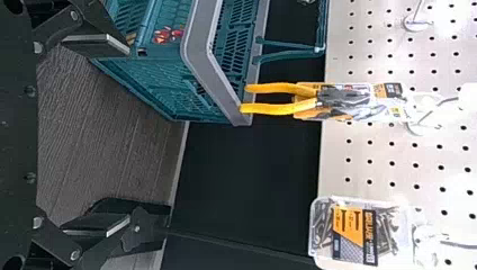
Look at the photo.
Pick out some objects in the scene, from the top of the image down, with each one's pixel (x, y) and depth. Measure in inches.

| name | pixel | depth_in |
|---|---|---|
| metal pegboard hook | [416, 21] | 15.0 |
| white pegboard | [368, 41] | 15.7 |
| teal plastic basket | [156, 73] | 12.1 |
| yellow handled pliers | [305, 105] | 11.6 |
| clear box of screws | [352, 233] | 9.9 |

